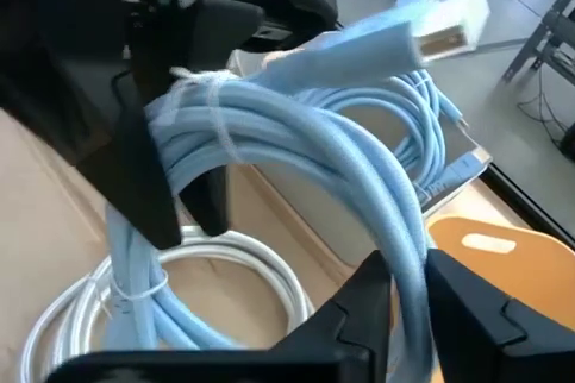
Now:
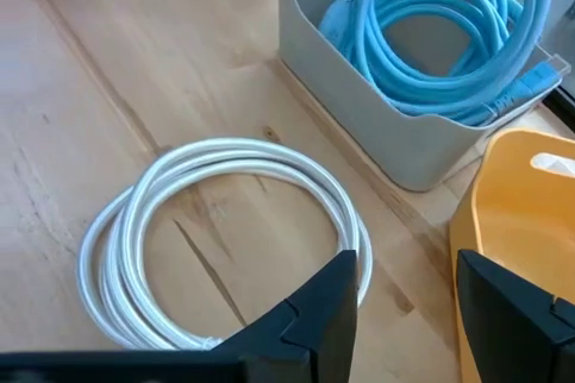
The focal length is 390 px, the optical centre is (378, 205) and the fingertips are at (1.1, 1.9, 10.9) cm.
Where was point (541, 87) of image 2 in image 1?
[468, 174]
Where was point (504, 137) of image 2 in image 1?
[437, 222]
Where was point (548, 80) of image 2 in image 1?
[474, 167]
